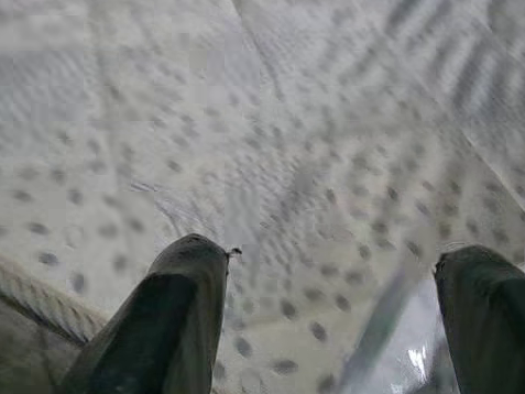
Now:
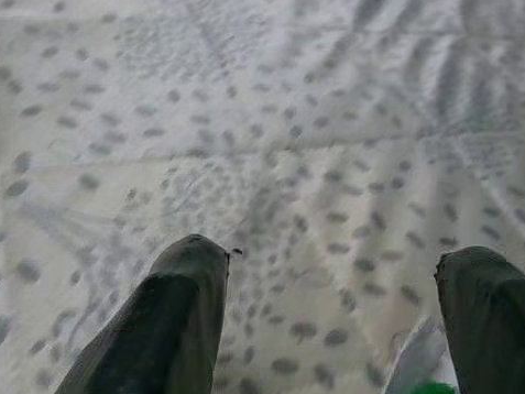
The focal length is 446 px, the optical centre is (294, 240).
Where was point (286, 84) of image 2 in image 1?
[323, 85]
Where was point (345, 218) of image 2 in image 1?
[366, 192]
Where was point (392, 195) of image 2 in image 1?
[407, 174]
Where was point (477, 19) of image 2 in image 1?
[504, 16]
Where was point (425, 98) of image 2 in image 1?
[445, 93]
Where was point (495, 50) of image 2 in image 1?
[518, 45]
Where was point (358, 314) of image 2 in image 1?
[372, 263]
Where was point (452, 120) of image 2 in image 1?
[468, 111]
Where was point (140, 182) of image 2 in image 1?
[210, 165]
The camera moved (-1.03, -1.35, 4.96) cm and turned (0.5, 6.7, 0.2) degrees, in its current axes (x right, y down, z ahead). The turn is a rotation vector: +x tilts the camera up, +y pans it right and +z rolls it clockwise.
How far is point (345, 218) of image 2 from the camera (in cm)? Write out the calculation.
Match in image 1: (366, 192)
Lens distortion: small
With the camera's turn undone = (366, 192) rotated by (-0.5, -6.7, -0.2) degrees = (313, 196)
Parallax in x = 313 - 345 = -32 px
Pixels from centre = 313 - 294 = 19 px
Depth = (focal length * move right - pixels from centre * move ahead) / parallax = (446 * (-1.03) - 19 * 4.96) / (-32) = (-459.38 - 94.24) / (-32) = -553.62 / (-32) = 17.3 cm
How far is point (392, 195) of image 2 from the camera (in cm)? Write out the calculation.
Match in image 1: (407, 174)
Lens distortion: small
With the camera's turn undone = (407, 174) rotated by (-0.5, -6.7, -0.2) degrees = (353, 179)
Parallax in x = 353 - 392 = -39 px
Pixels from centre = 353 - 294 = 59 px
Depth = (focal length * move right - pixels from centre * move ahead) / parallax = (446 * (-1.03) - 59 * 4.96) / (-39) = (-459.38 - 292.64) / (-39) = -752.02 / (-39) = 19.3 cm
